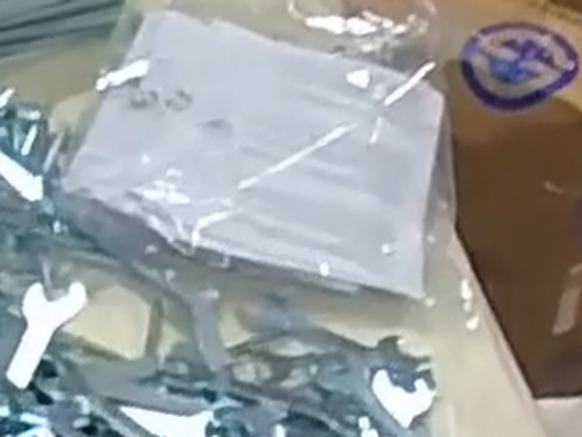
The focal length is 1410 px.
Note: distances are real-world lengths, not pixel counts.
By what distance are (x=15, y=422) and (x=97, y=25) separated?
0.37 meters

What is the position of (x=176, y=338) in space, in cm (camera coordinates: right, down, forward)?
(-5.5, 5.7, 67.0)

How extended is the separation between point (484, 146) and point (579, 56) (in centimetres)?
13.7

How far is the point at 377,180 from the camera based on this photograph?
0.78 metres

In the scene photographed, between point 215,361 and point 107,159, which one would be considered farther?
point 107,159

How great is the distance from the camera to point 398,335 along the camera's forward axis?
0.69m

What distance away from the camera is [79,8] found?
858mm

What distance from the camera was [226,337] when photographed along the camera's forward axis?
0.69 metres

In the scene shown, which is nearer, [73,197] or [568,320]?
[73,197]

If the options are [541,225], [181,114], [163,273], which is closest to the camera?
[163,273]

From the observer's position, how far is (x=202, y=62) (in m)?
0.83

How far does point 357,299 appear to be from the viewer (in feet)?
2.31

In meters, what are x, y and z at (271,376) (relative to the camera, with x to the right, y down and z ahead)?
(-0.009, 0.072, 0.648)

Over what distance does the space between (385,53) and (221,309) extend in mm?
260

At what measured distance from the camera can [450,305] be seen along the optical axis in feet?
2.34

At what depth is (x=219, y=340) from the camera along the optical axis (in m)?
0.67

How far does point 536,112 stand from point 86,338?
92.6cm

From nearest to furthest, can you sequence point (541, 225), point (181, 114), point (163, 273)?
point (163, 273)
point (181, 114)
point (541, 225)

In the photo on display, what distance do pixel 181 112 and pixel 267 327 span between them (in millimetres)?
157

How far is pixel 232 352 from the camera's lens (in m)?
0.67

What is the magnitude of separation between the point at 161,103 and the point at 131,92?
0.02m

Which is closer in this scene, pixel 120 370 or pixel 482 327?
pixel 120 370

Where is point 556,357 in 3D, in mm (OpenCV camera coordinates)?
(299, 156, 1607)
